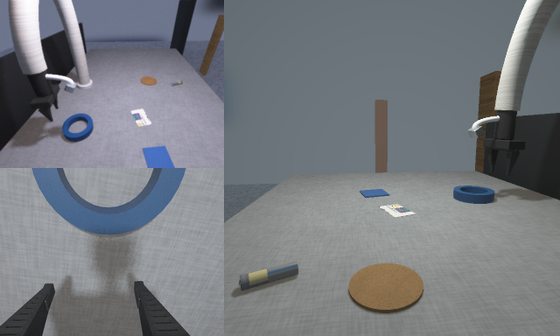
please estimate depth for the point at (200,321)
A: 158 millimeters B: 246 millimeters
B
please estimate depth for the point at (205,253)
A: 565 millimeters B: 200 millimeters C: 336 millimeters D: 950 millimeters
B
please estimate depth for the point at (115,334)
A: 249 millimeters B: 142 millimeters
A
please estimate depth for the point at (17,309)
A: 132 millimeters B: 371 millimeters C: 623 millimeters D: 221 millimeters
D
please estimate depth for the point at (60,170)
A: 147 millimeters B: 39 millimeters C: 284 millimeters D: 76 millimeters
A
